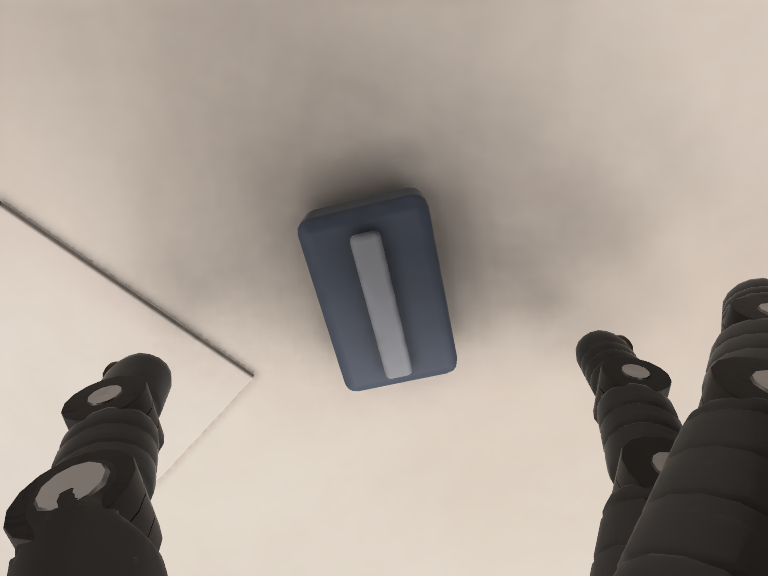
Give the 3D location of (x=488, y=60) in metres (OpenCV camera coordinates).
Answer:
(0.035, -0.076, 0.135)

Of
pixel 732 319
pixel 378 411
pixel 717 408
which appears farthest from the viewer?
pixel 378 411

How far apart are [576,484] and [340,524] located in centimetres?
12.5

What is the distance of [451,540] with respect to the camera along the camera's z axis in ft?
0.726

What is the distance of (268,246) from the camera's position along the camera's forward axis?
0.157 meters

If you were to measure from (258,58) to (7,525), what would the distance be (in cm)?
13.5

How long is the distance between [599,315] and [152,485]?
0.168m

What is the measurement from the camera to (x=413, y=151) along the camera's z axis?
14.5 cm

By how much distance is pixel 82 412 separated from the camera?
0.333 feet

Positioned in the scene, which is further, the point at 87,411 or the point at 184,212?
the point at 184,212

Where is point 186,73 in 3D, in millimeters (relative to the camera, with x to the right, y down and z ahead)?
(-66, -71, 135)

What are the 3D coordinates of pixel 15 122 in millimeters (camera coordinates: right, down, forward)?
(-127, -57, 139)

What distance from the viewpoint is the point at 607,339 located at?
124 mm

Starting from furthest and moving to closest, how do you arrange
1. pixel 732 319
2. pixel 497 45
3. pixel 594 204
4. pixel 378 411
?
1. pixel 378 411
2. pixel 594 204
3. pixel 497 45
4. pixel 732 319

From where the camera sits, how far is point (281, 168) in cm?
14.7

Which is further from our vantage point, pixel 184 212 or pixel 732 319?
pixel 184 212

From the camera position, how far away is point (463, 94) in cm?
13.9

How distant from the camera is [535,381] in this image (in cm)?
18.3

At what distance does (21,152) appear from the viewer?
143 mm

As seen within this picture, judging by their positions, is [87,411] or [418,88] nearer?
[87,411]

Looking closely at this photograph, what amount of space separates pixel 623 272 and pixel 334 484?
166mm

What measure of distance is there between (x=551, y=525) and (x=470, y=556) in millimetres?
48

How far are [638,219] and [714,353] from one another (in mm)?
90
